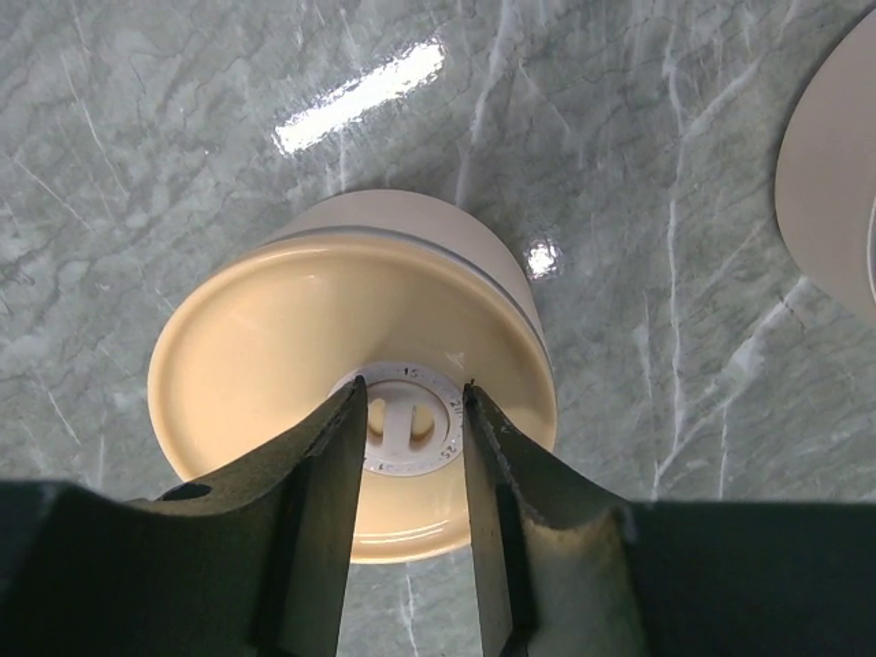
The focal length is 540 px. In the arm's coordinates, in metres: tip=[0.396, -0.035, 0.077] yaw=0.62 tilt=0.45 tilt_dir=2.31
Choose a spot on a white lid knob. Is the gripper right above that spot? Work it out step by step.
White lid knob: pixel (407, 427)
Going straight down, the gripper lands at: (414, 395)
Error right in the picture ≈ -0.002 m
Error up in the picture ≈ -0.012 m
Picture right, in the arm's axes = (cos(yaw), sin(yaw)) = (cos(0.62), sin(0.62)) = (0.814, 0.581)
Picture up, in the arm's axes = (-sin(yaw), cos(yaw)) = (-0.581, 0.814)
Move = error right · picture right + error up · picture up = -0.002 · (0.814, 0.581) + (-0.012) · (-0.581, 0.814) = (0.005, -0.011) m
New position = tip + move = (0.396, -0.035) + (0.005, -0.011) = (0.401, -0.046) m
Distance to move = √(0.005² + (-0.011)²) = 0.012 m
Lined up (within 0.02 m)? 0.012 < 0.02, so yes
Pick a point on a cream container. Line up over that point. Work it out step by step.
Cream container: pixel (260, 370)
Going straight down, the gripper lands at: (414, 395)
Error right in the picture ≈ -0.041 m
Error up in the picture ≈ 0.008 m
Picture right, in the arm's axes = (cos(yaw), sin(yaw)) = (cos(0.62), sin(0.62)) = (0.814, 0.581)
Picture up, in the arm's axes = (-sin(yaw), cos(yaw)) = (-0.581, 0.814)
Move = error right · picture right + error up · picture up = -0.041 · (0.814, 0.581) + 0.008 · (-0.581, 0.814) = (-0.038, -0.017) m
New position = tip + move = (0.396, -0.035) + (-0.038, -0.017) = (0.358, -0.052) m
Distance to move = √((-0.038)² + (-0.017)²) = 0.042 m
Lined up before the move (within 0.02 m)? 0.042 ≥ 0.02, so no
